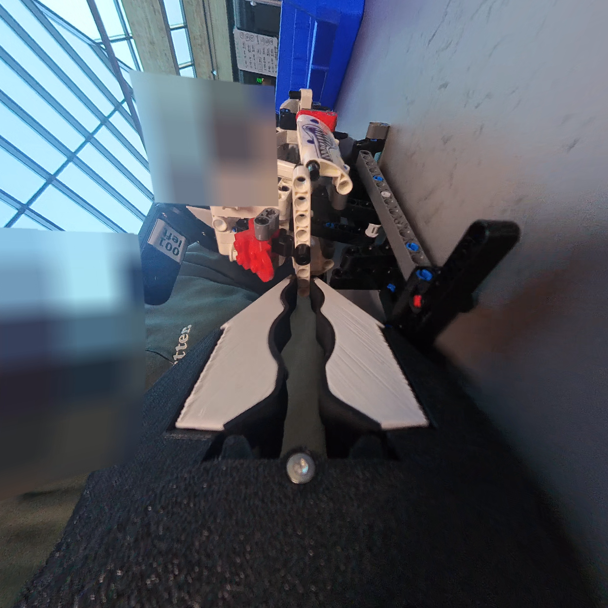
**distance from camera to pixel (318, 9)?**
roughly 26.3 centimetres

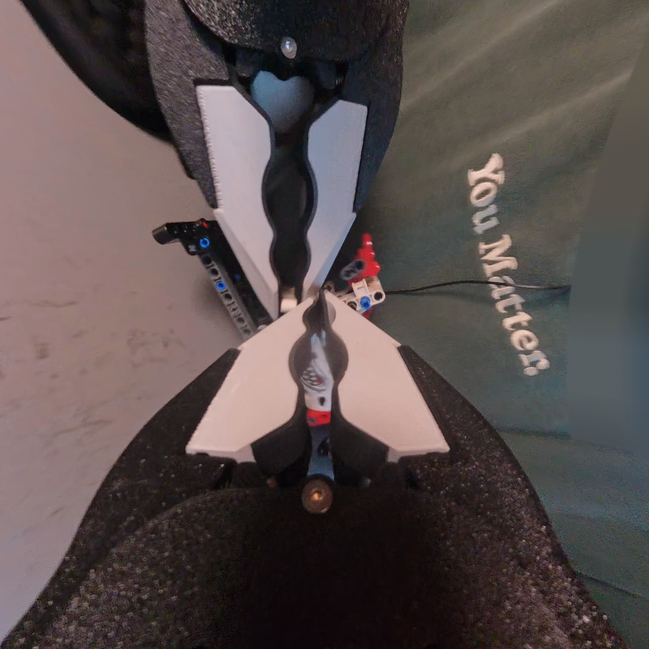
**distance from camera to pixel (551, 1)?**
roughly 13.1 centimetres

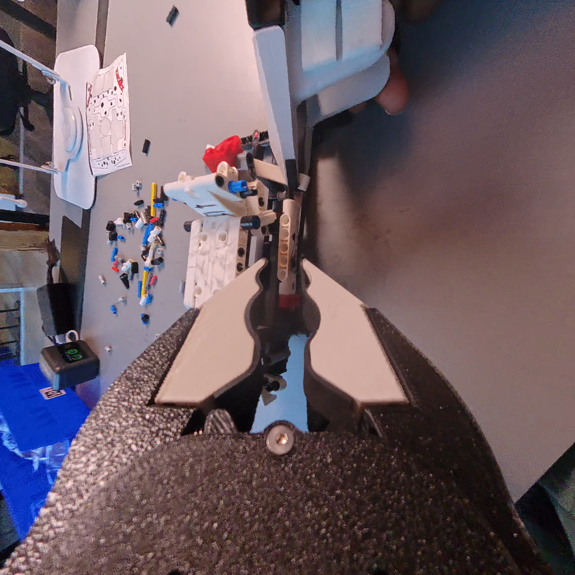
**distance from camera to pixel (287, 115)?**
roughly 11.8 centimetres

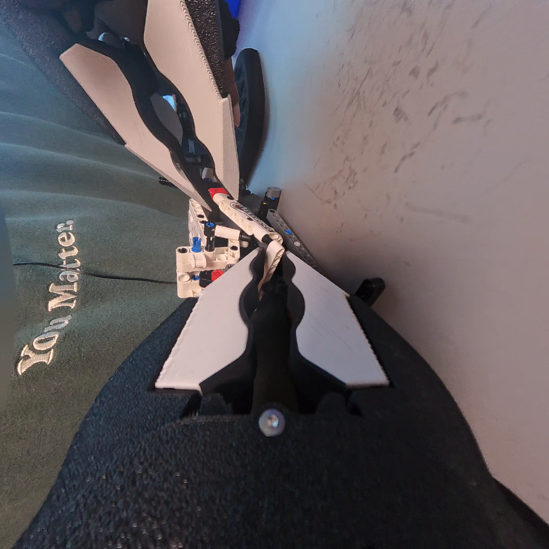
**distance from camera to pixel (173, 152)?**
roughly 14.0 centimetres

